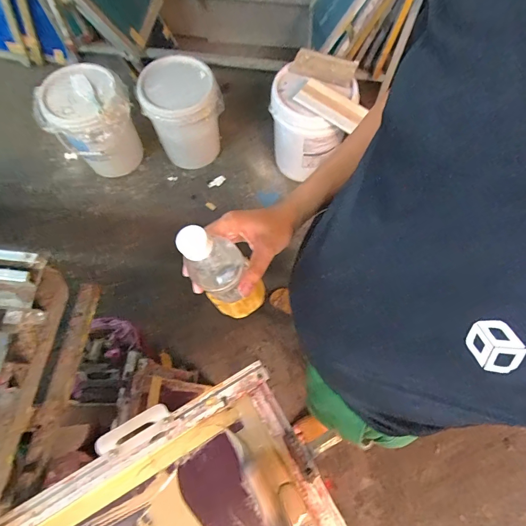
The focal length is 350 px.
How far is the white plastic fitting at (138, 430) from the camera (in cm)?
58.5
